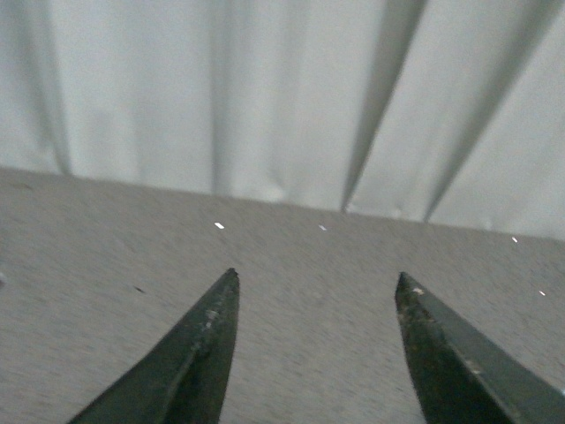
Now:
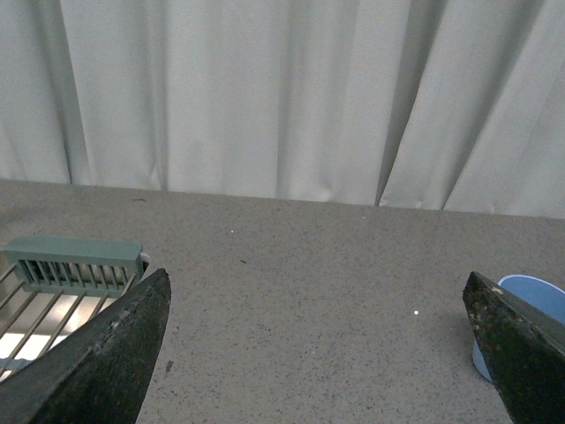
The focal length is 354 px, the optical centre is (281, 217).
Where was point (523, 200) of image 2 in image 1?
[528, 216]
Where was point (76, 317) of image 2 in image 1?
out of view
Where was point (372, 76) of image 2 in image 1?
[342, 34]
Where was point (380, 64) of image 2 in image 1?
[354, 17]
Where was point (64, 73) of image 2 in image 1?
out of view
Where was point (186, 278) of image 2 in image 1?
[45, 315]
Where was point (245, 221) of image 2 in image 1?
[161, 226]
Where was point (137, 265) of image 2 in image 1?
out of view
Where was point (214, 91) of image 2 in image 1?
[117, 40]
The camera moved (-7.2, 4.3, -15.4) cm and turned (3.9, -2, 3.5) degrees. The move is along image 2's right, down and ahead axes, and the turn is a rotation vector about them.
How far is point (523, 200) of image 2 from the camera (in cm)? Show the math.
In image 1: (528, 216)
Lens distortion: small
Without the rotation = (528, 216) rotated by (-3.9, 2, -3.5) degrees = (547, 225)
Parallax in y = 225 − 200 = 25 px
Pixels from centre = 225 − 217 = 8 px
Depth = (focal length × move down − pixels from centre × move ahead) / parallax = (354 × 4.3 − 8 × (-15.4)) / 25 = (1522.2 − (-123.2)) / 25 = 1645.4 / 25 = 65.8 cm
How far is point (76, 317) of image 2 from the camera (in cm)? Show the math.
In image 1: out of view, so can't triangulate
Depth by eye ≈ 44.2 cm
